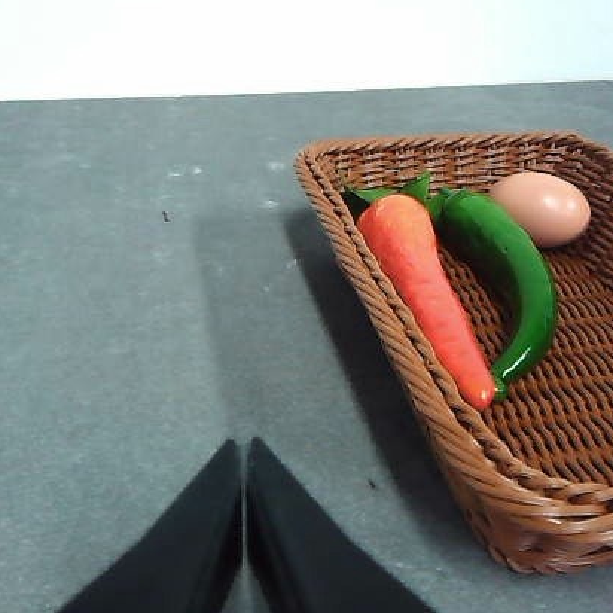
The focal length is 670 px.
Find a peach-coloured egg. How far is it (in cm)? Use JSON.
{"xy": [552, 212], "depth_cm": 39.5}
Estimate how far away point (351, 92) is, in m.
0.75
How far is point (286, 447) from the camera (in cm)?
29.4
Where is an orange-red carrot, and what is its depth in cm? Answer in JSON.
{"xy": [398, 228], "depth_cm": 35.2}
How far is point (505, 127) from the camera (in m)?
0.65
